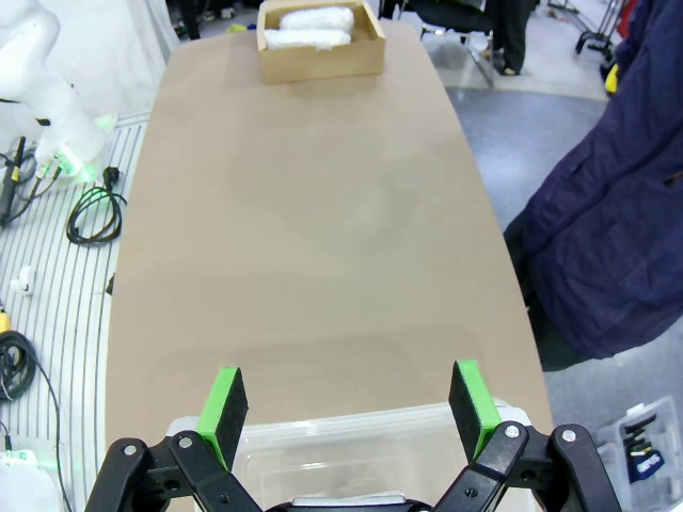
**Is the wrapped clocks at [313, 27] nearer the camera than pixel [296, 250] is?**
no

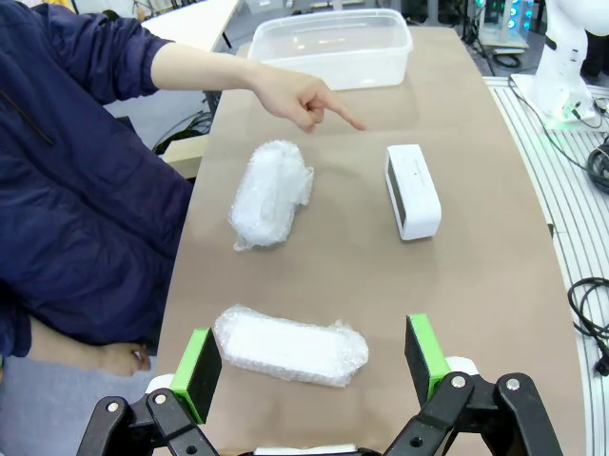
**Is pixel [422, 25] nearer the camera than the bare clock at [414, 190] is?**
no

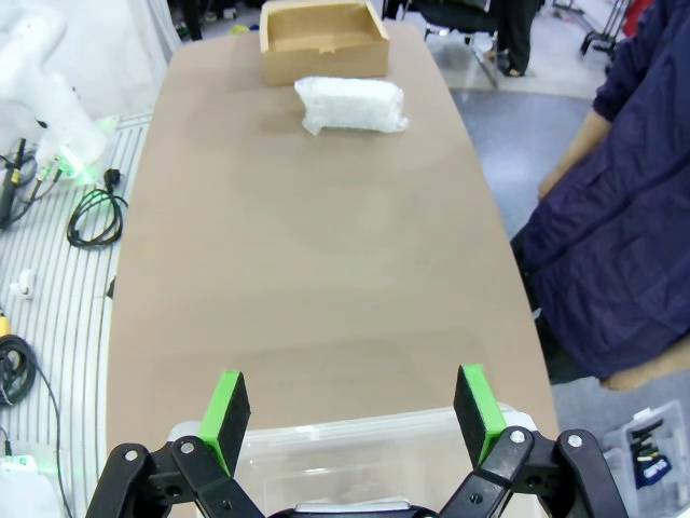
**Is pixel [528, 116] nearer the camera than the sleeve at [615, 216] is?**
no

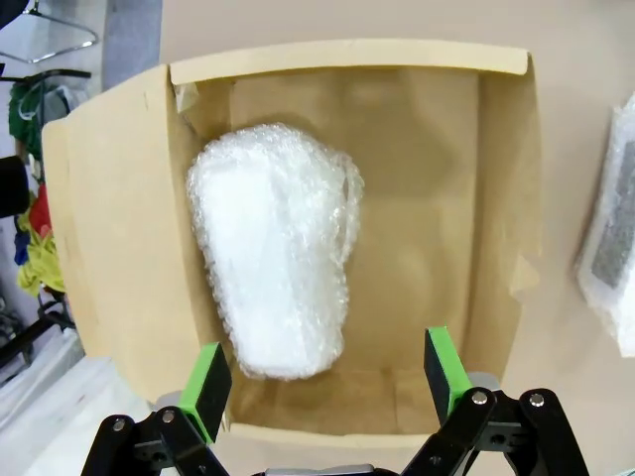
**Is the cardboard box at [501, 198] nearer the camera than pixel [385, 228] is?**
yes

